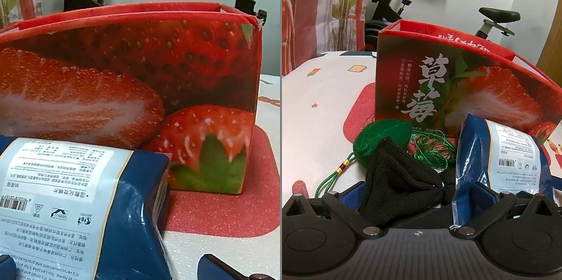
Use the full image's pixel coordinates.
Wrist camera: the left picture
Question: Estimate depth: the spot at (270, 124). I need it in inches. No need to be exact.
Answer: Estimated at 12 in.

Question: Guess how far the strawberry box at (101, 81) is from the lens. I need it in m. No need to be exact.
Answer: About 0.18 m from the camera.

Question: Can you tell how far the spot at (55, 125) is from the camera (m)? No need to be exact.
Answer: That's 0.20 m.

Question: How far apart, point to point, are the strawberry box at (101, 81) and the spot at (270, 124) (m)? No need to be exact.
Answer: The distance is about 0.22 m.

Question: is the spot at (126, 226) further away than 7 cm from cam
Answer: yep

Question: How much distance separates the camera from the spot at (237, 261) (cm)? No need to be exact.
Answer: Depth: 15 cm.

